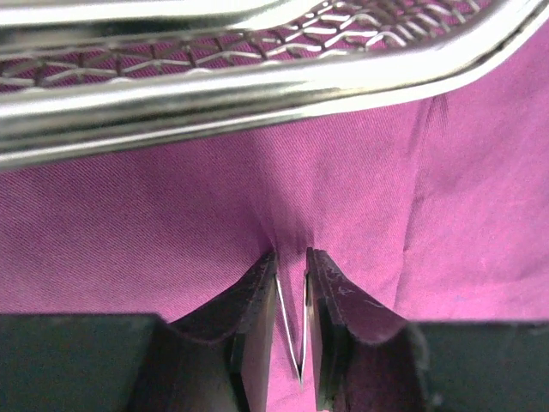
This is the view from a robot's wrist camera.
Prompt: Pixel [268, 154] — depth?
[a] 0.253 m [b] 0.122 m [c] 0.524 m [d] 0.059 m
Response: [b]

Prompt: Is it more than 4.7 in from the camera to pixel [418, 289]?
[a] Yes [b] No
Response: [a]

